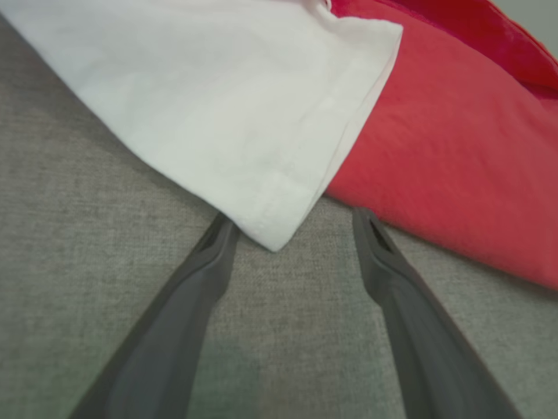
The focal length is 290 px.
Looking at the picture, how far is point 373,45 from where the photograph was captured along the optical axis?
0.135 m

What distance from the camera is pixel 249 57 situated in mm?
110

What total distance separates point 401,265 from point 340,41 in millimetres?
116

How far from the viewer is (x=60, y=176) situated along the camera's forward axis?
0.290 feet

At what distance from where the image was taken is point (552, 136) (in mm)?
155

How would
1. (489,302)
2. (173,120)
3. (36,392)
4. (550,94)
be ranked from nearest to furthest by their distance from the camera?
(36,392) < (173,120) < (489,302) < (550,94)

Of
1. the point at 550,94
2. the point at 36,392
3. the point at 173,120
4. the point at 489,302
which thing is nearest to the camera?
the point at 36,392

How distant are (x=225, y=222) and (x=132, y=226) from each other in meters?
0.028

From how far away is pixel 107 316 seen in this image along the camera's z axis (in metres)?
0.078

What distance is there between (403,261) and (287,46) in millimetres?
101

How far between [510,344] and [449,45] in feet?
0.524

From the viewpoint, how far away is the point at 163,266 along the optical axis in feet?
0.285

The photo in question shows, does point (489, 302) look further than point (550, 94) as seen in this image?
No

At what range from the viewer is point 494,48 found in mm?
182

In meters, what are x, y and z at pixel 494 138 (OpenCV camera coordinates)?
(0.103, -0.034, 0.128)

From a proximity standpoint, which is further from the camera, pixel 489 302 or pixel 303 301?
pixel 489 302

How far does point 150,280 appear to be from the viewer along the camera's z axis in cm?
8.5

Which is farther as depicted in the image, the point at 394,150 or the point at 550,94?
the point at 550,94

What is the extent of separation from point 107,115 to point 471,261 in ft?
0.502

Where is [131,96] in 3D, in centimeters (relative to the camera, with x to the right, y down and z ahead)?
(-4.6, -3.5, 8.7)

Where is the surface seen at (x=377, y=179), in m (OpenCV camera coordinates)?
(0.039, -0.012, 0.109)

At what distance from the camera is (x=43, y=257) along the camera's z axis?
3.10 inches

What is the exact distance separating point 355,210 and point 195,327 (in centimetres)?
6.3
